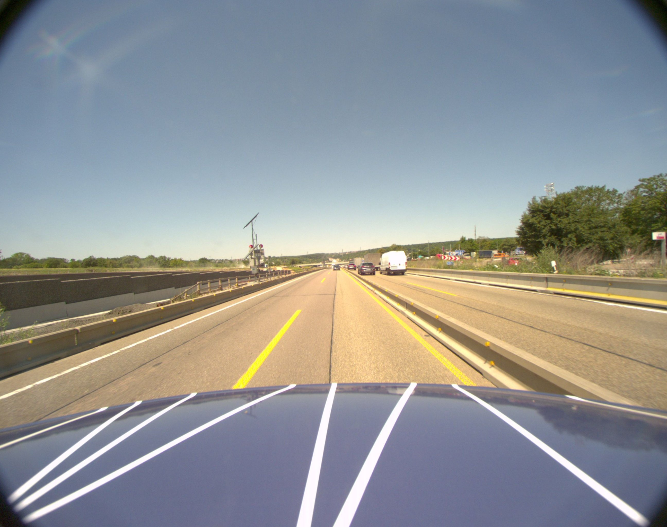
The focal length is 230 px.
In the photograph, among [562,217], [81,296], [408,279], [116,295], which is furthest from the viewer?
[116,295]

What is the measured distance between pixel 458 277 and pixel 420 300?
9218 mm

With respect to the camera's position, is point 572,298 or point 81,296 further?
point 81,296

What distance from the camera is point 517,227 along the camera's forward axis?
3161 centimetres

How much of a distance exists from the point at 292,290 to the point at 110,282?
39.5 meters

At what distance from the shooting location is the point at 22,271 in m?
68.2

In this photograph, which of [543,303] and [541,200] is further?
[541,200]

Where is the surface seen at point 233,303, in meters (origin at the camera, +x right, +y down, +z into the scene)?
(-4.86, 1.80, 11.19)

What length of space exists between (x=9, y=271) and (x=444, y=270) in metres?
110

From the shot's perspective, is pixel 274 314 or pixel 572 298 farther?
pixel 572 298

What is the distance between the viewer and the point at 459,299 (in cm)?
998

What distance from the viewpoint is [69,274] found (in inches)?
2858

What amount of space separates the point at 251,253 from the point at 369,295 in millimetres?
11623

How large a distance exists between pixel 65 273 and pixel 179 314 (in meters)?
99.9

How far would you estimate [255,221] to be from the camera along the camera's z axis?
800 inches

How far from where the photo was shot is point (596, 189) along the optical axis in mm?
56993

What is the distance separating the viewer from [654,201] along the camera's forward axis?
124 feet

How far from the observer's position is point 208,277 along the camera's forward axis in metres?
63.8

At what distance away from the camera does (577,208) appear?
28191 mm

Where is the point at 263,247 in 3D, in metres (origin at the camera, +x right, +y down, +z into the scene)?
(-6.38, -1.63, 20.95)

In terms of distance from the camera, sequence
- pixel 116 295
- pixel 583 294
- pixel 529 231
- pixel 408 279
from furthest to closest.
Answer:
1. pixel 116 295
2. pixel 529 231
3. pixel 408 279
4. pixel 583 294

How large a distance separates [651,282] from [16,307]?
49786 millimetres

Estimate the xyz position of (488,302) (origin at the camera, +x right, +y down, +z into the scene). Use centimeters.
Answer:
(596, 141, 909)
